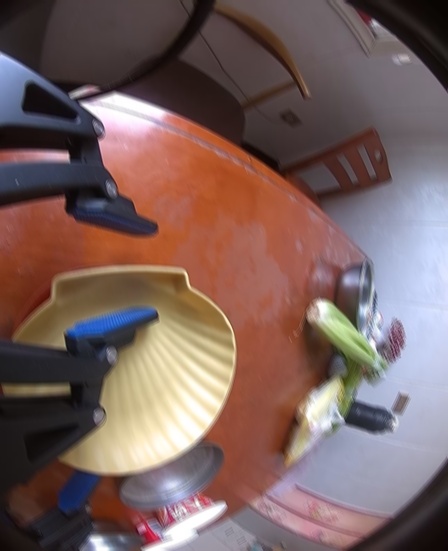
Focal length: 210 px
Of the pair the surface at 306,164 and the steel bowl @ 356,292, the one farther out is the surface at 306,164.
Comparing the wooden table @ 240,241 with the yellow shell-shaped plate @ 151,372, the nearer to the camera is the yellow shell-shaped plate.
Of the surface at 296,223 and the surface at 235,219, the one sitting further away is the surface at 296,223.
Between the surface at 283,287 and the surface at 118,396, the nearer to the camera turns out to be the surface at 118,396.
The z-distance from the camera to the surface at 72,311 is 10 centimetres.
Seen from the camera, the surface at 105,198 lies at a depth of 7 centimetres.
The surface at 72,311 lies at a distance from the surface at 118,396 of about 7 centimetres.
